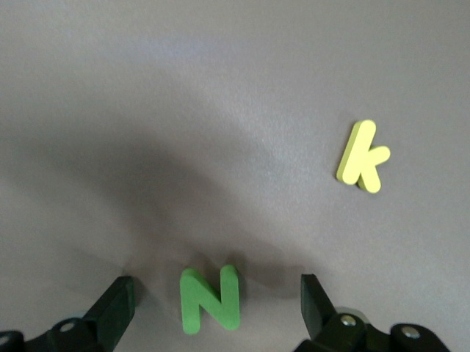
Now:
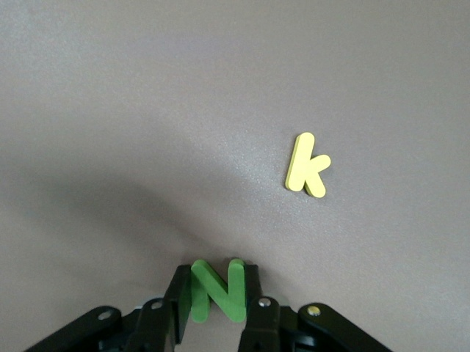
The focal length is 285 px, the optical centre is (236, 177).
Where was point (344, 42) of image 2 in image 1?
[418, 18]
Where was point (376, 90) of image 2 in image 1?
[446, 77]
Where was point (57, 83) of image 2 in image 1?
[92, 42]
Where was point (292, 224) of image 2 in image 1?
[339, 219]
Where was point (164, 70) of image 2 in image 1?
[214, 35]
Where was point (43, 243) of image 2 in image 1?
[70, 220]
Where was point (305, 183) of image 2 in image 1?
[360, 176]
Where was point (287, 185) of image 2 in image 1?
[339, 177]
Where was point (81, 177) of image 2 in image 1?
[115, 151]
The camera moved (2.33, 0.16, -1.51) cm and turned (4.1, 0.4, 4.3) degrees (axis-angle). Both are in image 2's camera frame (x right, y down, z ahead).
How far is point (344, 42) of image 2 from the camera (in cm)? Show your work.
Match in image 1: (418, 18)
Lens distortion: small
Corrected for the turn = (418, 18) rotated by (-4.1, -0.4, -4.3) degrees = (397, 32)
Shift in x = 397 - 344 = 53 px
Pixels from centre = 397 - 236 = 161 px
Depth = (focal length × move right - pixels from centre × move ahead) / shift = (285 × 2.33 - 161 × (-1.51)) / 53 = (664.05 - (-243.11)) / 53 = 907.16 / 53 = 17.1 cm
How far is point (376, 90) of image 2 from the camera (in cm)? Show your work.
Match in image 1: (446, 77)
Lens distortion: small
Corrected for the turn = (446, 77) rotated by (-4.1, -0.4, -4.3) degrees = (431, 85)
Shift in x = 431 - 376 = 55 px
Pixels from centre = 431 - 236 = 195 px
Depth = (focal length × move right - pixels from centre × move ahead) / shift = (285 × 2.33 - 195 × (-1.51)) / 55 = (664.05 - (-294.45)) / 55 = 958.5 / 55 = 17.4 cm
